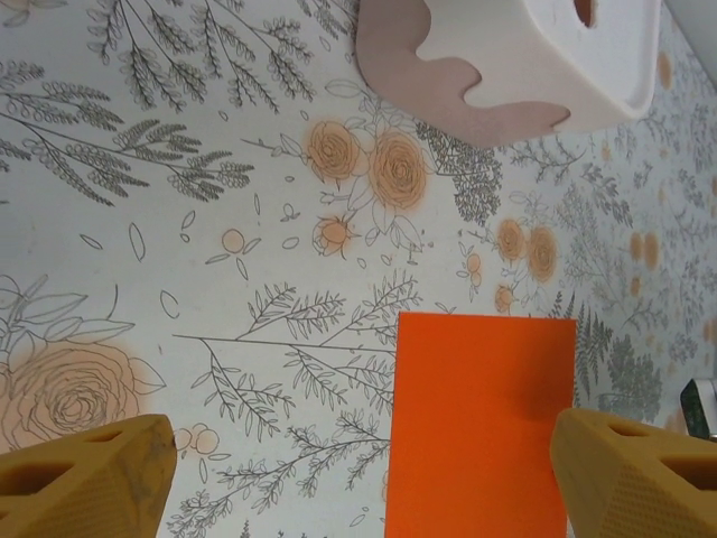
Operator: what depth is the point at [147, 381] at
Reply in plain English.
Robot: The scene depth at the point at [147, 381] is 154 millimetres.
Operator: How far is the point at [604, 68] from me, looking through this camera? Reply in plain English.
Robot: The point at [604, 68] appears at a camera distance of 186 millimetres.
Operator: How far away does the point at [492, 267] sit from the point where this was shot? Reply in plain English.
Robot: The scene depth at the point at [492, 267] is 279 millimetres.
